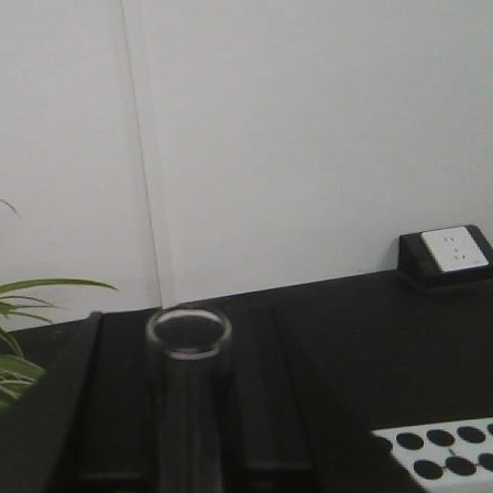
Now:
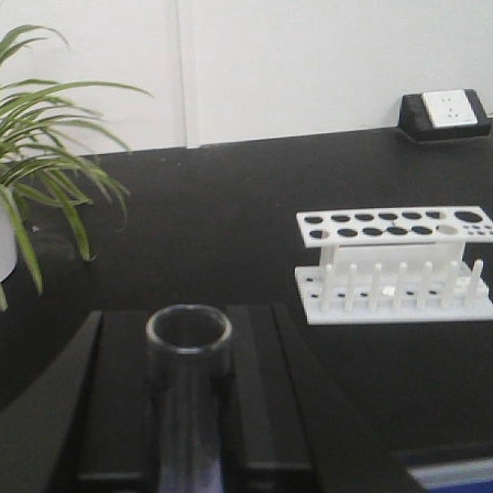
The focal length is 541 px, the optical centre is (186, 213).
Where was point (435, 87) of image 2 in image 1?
[434, 225]
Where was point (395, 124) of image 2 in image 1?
[394, 267]
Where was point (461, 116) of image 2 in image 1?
[469, 257]
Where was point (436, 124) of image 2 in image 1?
[443, 269]
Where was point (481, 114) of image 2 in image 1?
[489, 254]
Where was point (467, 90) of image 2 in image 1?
[468, 226]
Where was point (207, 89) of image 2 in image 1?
[181, 242]
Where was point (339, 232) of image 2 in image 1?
hidden
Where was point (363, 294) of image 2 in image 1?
out of view
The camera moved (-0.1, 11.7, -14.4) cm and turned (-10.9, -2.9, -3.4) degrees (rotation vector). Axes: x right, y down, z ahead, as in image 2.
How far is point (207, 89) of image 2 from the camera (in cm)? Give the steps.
In image 1: (181, 242)
Lens distortion: small
With the camera's turn undone = (181, 242) rotated by (10.9, 2.9, 3.4) degrees = (210, 139)
Shift in y = 139 − 89 = 50 px
Pixels from centre = 139 − 213 = -74 px
Depth = (focal length × move down − pixels from centre × move ahead) ÷ shift = (541 × 11.7 − (-74) × (-14.4)) ÷ 50 = (6329.7 − 1065.6) ÷ 50 = 5264.1 ÷ 50 = 105.3 cm
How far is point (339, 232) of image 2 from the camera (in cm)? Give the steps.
In image 1: hidden, so can't triangulate
Depth by eye ≈ 64.1 cm
